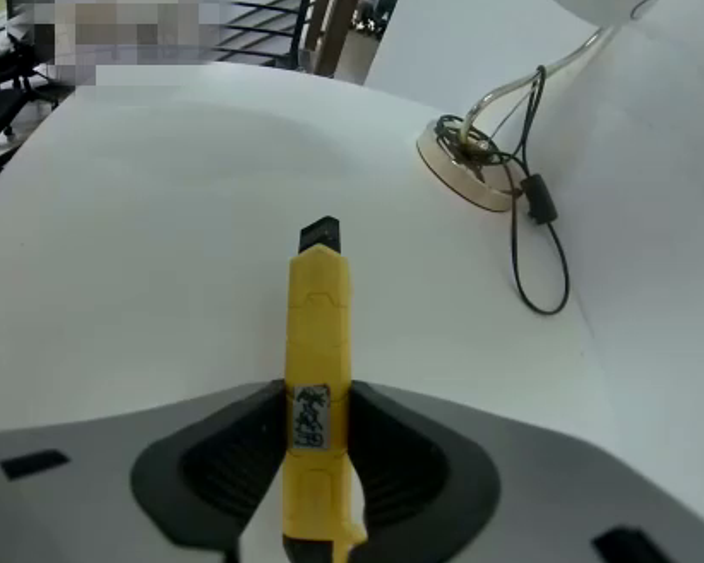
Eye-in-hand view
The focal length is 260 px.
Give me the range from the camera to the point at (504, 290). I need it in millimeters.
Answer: Its depth is about 234mm.
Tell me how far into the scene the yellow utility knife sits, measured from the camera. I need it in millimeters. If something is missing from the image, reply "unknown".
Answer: It's about 107mm away.
